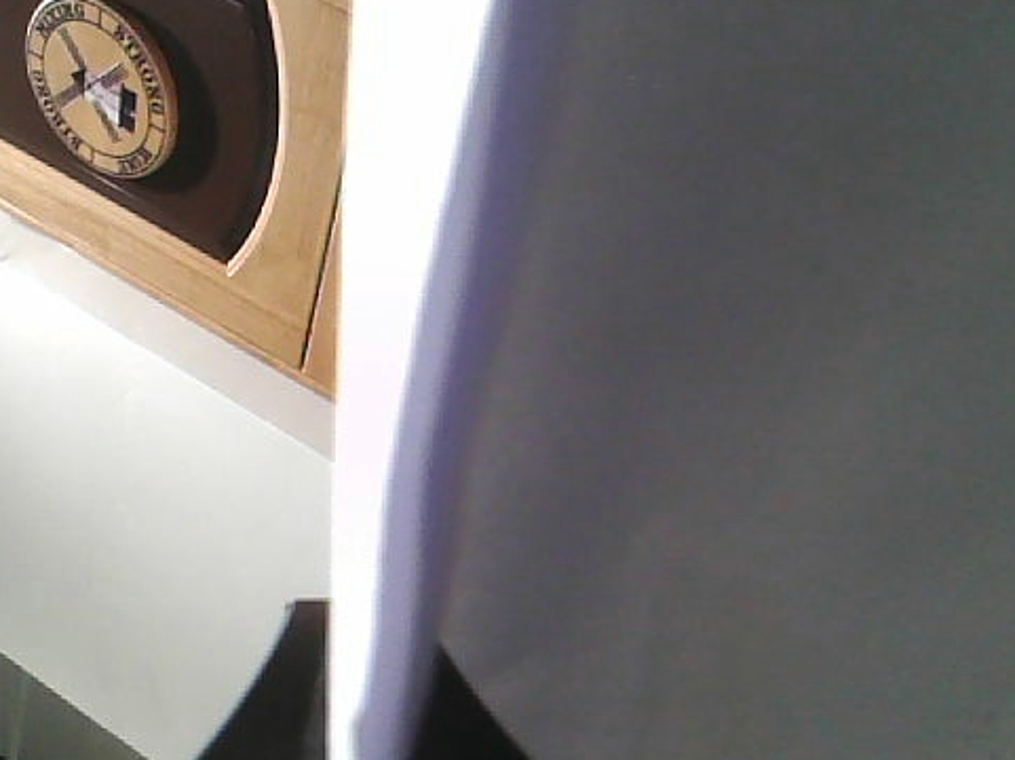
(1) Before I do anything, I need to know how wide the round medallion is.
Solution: around 16.0 cm
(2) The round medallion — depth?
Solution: around 87.5 cm
